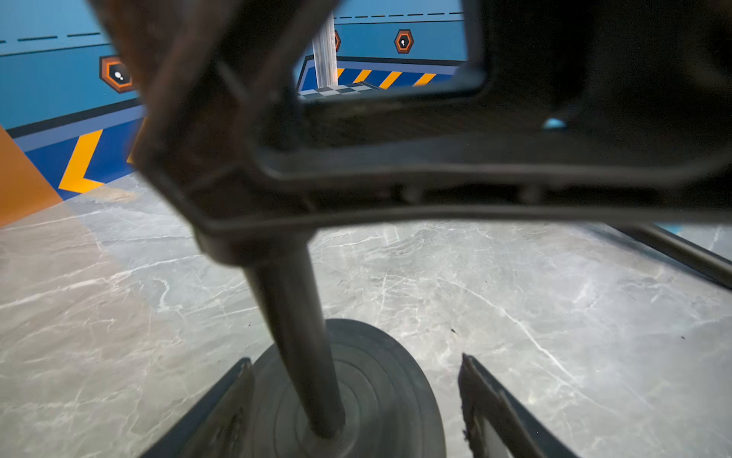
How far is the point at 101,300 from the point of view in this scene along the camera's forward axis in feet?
0.675

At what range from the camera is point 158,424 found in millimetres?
142

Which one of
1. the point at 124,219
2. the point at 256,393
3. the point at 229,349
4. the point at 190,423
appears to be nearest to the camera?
the point at 190,423

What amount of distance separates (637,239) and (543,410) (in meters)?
0.181

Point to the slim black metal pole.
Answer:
(288, 317)

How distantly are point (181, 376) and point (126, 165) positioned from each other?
38.9cm

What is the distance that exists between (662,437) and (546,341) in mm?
57

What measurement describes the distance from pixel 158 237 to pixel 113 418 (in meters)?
0.163

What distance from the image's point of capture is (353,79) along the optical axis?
2.283 ft

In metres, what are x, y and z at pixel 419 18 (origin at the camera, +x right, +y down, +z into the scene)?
(0.132, -0.413, 0.549)

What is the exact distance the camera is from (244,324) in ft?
0.610

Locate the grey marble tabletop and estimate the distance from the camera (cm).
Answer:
[554, 296], 19.4 cm

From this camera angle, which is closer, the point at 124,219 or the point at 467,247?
the point at 467,247

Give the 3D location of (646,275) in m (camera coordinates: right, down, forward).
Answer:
(0.231, 0.038, 0.205)

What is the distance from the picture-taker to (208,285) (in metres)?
0.213

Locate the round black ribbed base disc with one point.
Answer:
[388, 376]

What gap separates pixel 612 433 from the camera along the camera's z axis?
5.19 inches

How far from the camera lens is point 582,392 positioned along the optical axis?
0.146 meters

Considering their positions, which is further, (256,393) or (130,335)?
(130,335)

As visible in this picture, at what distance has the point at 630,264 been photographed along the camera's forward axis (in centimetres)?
21.3
